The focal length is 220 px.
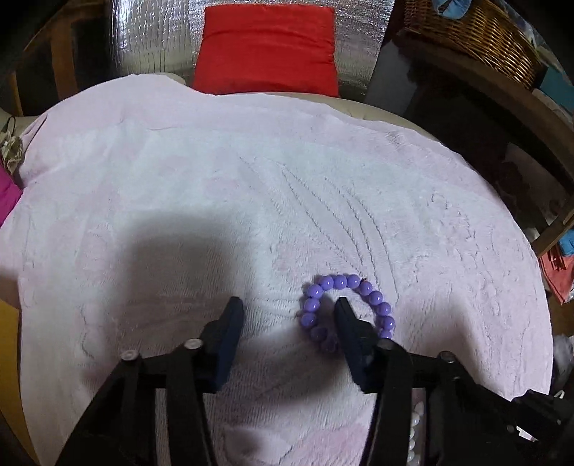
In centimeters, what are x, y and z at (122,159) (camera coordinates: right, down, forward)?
(-20.1, -10.6, 19.9)

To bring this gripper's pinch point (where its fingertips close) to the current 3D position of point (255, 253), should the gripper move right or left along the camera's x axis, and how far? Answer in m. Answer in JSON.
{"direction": "left", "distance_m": 0.020}

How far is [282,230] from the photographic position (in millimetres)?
157

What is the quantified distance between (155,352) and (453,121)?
3.267 feet

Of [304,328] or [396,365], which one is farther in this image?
[304,328]

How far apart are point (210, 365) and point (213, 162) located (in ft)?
0.61

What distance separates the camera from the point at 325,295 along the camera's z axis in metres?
0.13

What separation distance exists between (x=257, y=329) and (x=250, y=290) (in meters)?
0.02

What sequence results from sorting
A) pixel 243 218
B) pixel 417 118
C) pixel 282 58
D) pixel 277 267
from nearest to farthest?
1. pixel 277 267
2. pixel 243 218
3. pixel 282 58
4. pixel 417 118

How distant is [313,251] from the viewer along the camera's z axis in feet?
0.49

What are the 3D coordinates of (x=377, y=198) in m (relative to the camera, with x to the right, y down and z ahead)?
(0.085, -0.045, 0.192)

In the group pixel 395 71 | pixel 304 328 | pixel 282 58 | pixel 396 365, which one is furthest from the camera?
pixel 395 71

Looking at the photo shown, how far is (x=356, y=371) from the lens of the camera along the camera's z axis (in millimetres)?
74

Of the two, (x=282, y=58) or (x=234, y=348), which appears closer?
(x=234, y=348)

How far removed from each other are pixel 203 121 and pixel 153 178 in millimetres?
132

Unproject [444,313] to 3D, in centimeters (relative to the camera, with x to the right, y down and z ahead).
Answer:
(12.4, 5.3, 13.5)

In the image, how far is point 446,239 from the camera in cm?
17.9

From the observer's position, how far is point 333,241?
0.512 feet

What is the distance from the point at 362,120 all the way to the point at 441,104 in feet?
2.05

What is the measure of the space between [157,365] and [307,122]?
30.8 cm

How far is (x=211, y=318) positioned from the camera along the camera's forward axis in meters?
0.12

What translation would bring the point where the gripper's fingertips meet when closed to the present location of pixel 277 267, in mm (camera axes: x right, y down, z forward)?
(-6, -21, 9)

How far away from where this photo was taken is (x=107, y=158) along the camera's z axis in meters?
0.20

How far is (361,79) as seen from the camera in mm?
618

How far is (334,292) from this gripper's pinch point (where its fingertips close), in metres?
0.03

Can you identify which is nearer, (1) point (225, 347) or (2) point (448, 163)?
(1) point (225, 347)

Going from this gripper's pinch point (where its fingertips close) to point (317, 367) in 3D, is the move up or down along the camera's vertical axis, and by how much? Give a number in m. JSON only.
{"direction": "down", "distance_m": 0.031}
